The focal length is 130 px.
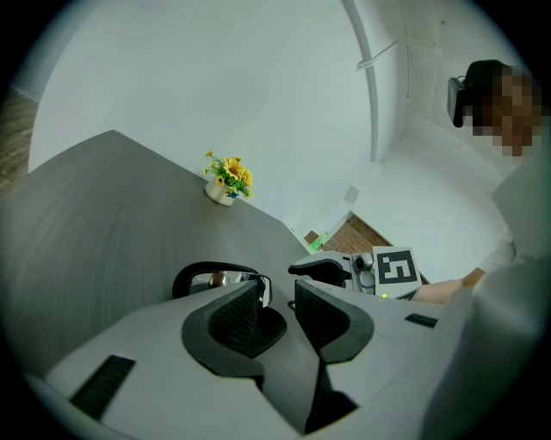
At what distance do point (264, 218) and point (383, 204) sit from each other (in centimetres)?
152.5

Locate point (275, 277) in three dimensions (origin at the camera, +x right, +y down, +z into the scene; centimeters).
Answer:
(0.6, 17.0, 35.2)

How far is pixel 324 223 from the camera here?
1656 millimetres

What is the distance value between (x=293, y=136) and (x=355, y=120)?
63.7cm

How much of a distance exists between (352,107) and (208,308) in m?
1.219

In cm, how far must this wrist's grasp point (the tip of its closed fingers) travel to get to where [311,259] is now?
13.4

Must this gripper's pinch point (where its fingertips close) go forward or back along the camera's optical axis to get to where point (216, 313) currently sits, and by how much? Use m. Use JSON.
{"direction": "back", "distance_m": 0.048}

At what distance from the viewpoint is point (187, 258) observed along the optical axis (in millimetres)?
192

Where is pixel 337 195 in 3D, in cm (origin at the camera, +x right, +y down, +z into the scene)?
(71.9, -25.6, 138.9)

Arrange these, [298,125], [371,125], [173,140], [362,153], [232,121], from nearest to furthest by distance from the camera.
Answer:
[173,140] < [232,121] < [298,125] < [371,125] < [362,153]

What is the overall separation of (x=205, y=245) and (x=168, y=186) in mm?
203

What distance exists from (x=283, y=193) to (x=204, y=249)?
72.9 centimetres

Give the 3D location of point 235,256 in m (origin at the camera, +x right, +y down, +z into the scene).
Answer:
(-0.092, 0.093, 0.299)

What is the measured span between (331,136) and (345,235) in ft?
4.328

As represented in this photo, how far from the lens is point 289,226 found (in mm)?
1189

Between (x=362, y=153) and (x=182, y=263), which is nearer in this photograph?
(x=182, y=263)

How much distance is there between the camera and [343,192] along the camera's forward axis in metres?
1.434

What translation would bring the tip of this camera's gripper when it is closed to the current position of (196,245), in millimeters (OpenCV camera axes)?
(-159, 1, 122)

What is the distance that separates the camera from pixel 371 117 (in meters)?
0.839

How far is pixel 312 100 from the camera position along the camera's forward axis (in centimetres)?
54.6

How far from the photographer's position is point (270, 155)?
0.660m

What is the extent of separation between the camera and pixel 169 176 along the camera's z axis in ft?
1.080

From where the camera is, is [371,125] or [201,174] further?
[371,125]

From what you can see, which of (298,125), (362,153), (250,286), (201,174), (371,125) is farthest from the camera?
(362,153)

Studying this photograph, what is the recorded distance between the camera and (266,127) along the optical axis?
54.3 cm

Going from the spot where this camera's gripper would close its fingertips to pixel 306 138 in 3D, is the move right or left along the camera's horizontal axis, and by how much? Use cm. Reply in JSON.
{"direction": "right", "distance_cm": 18.4}

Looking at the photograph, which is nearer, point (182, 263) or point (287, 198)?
point (182, 263)
